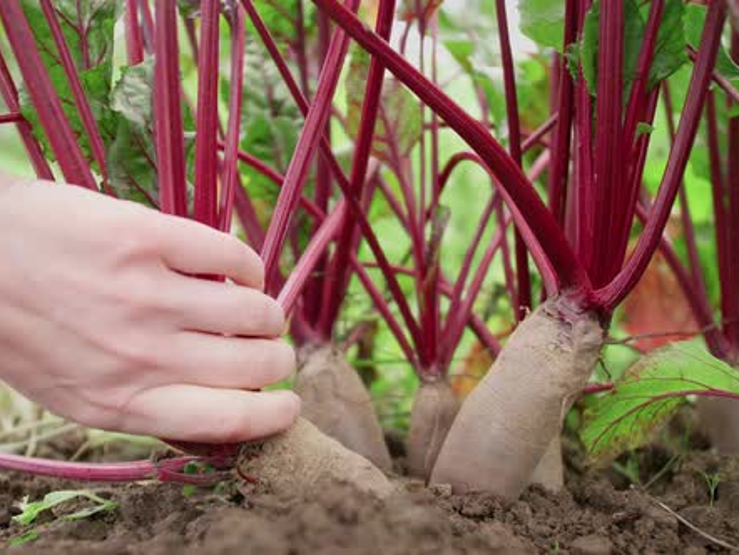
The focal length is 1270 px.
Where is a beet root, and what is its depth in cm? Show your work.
Position in the image: (520, 402)
Endpoints: (460, 492), (582, 311)
Size in pixels = √((582 - 460)² + (492 - 311)²) = 218 px
Physical size ≈ 9.5 cm
Distance = focal length × physical size / size in pixels = 1270 × 9.5 / 218 = 55.3 cm
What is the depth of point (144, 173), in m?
0.55
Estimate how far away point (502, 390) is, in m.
0.56
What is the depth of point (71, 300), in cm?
45.6
